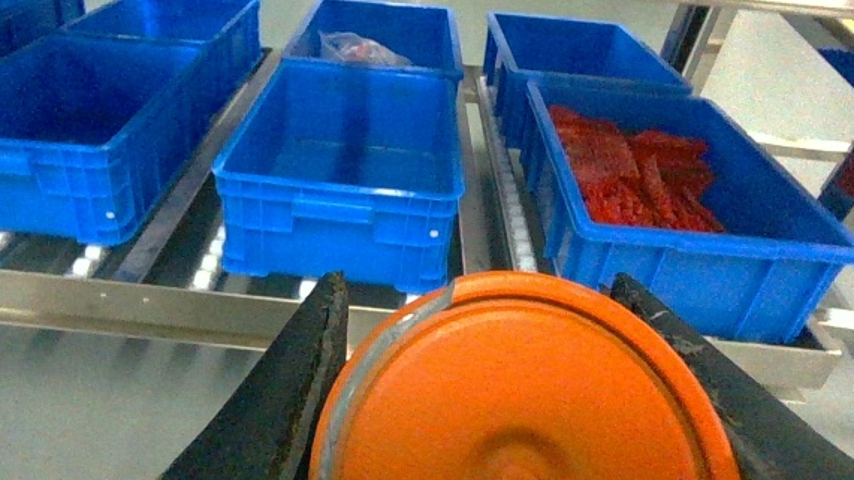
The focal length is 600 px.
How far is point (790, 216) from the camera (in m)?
0.84
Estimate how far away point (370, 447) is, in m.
0.07
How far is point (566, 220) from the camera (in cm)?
81.8
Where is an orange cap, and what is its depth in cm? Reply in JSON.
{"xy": [524, 408], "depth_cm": 6.5}
